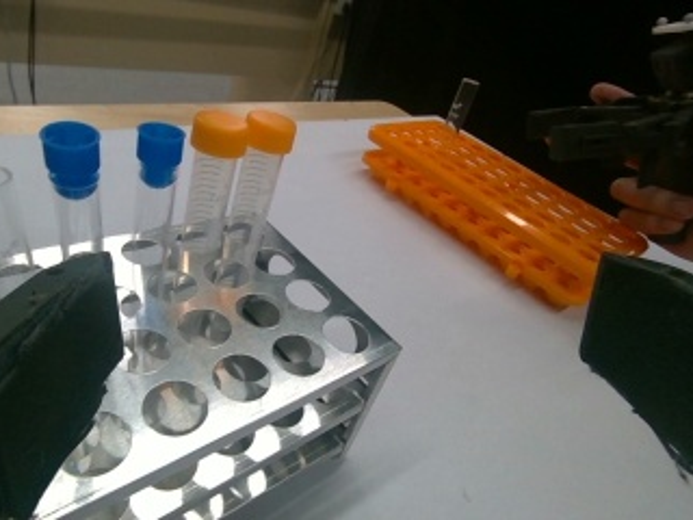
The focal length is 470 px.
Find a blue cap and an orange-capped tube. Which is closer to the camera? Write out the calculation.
Blue cap: at (70, 137), depth ~ 14.1 cm
Orange-capped tube: at (219, 126), depth ~ 16.7 cm
Comparison: 14.1 < 16.7
Answer: blue cap
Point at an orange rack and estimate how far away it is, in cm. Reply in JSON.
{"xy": [542, 232], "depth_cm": 36.0}
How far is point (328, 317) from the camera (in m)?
0.183
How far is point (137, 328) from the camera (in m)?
0.154
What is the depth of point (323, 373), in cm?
16.1
